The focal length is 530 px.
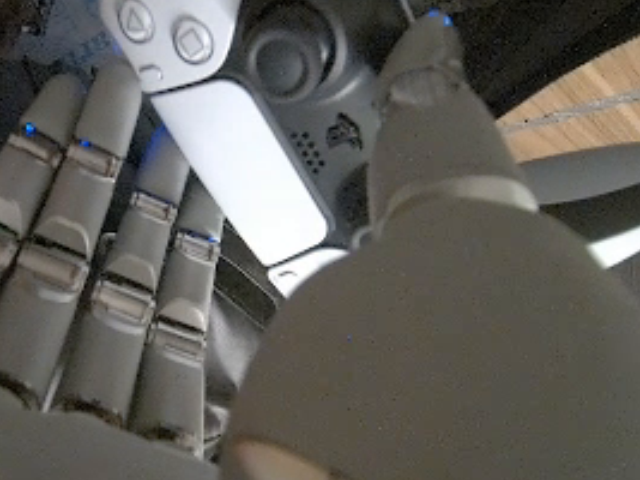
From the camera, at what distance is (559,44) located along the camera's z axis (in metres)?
0.268

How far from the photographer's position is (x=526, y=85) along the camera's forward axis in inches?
11.13

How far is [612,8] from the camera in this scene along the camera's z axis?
247 mm

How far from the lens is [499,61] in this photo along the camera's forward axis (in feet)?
1.003

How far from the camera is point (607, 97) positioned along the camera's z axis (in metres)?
0.548
